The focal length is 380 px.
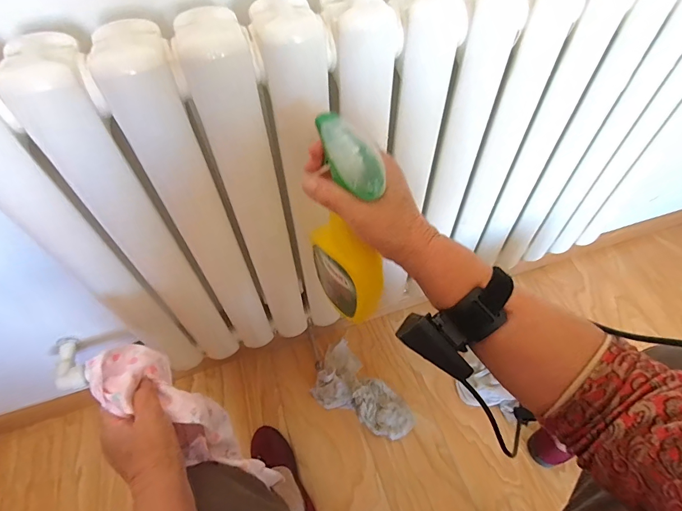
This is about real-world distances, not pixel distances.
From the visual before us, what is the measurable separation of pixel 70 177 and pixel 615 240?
140.0cm

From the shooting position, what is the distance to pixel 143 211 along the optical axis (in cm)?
42.1

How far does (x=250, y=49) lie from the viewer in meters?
0.34

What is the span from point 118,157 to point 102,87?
0.07 metres

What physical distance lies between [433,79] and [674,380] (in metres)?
0.34

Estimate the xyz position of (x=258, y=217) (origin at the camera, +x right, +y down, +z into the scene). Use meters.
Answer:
(-0.105, -0.048, 0.486)

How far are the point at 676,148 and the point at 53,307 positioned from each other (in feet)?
5.57

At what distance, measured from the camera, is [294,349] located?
0.98 metres

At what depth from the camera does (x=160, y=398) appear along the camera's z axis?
0.42 m

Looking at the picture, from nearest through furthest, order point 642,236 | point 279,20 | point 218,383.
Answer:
point 279,20, point 218,383, point 642,236

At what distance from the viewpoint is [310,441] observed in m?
0.86

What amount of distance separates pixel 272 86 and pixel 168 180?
0.15m

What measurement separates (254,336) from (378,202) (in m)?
0.49

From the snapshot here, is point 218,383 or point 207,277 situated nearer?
point 207,277

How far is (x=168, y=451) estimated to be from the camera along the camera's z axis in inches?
14.58

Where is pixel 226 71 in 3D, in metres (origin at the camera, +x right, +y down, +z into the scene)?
(-0.103, -0.166, 0.343)

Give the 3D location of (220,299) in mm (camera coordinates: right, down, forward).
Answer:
(-189, 69, 599)

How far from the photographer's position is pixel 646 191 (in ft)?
4.28

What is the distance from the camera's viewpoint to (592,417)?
0.29 meters

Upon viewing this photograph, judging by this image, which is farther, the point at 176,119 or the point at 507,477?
the point at 507,477

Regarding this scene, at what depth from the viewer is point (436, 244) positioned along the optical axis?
0.32 m

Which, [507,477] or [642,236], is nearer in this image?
[507,477]

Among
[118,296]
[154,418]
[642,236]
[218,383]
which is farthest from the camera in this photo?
[642,236]
